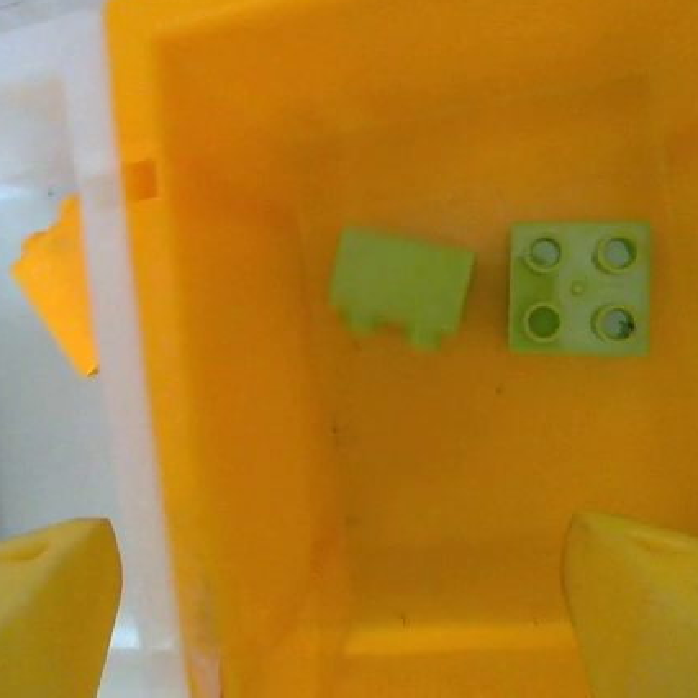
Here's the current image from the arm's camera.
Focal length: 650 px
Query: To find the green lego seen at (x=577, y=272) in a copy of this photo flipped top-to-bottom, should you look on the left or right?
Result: Right.
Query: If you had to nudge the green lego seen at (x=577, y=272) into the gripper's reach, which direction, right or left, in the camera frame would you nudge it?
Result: Left.
